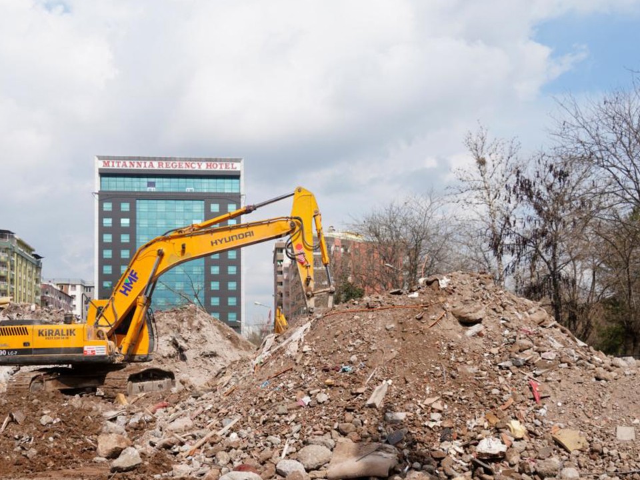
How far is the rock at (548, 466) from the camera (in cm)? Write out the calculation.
Edge pixels: (535, 467), (561, 467)
Actual size ≈ 34.1 cm
Size in the image = 561 − 535 = 26 px
Focal length ≈ 710 px
Distance from the camera = focal length × actual size / size in the image = 710 × 34.1 / 26 = 931.2 cm
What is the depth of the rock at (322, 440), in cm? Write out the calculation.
Edge pixels: (306, 439), (335, 444)
Actual size ≈ 40.5 cm
Size in the image = √((335 − 306)² + (444 − 439)²) = 29 px
Distance from the camera = focal length × actual size / size in the image = 710 × 40.5 / 29 = 991.6 cm
